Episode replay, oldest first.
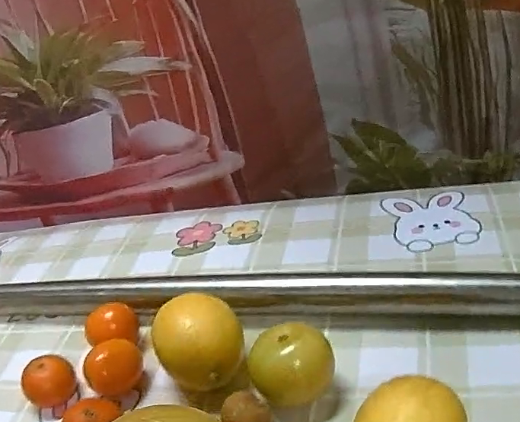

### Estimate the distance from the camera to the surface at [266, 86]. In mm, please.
705 millimetres.

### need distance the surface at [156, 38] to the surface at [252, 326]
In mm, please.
427 millimetres.

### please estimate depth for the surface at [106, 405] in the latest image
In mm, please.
318 millimetres.

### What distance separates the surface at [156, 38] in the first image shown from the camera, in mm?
679 millimetres.

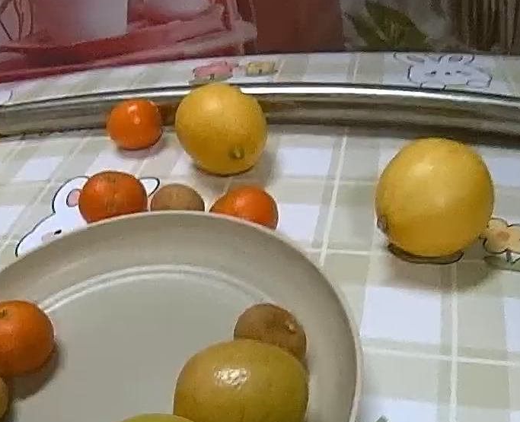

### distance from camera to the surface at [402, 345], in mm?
247 millimetres.

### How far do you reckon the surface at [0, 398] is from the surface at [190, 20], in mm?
637 millimetres.

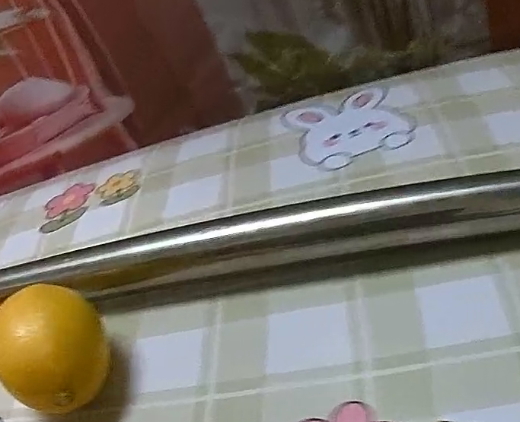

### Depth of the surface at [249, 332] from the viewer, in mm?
258 millimetres.

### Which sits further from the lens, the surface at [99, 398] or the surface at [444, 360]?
The surface at [99, 398].

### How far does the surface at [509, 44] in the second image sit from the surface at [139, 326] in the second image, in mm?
661 millimetres.

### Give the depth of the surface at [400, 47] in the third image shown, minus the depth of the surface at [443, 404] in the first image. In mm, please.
372 millimetres.

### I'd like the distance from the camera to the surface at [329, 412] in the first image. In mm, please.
318 millimetres.

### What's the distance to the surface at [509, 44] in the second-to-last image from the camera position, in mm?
703 millimetres.

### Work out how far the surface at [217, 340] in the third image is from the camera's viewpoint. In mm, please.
260 millimetres.

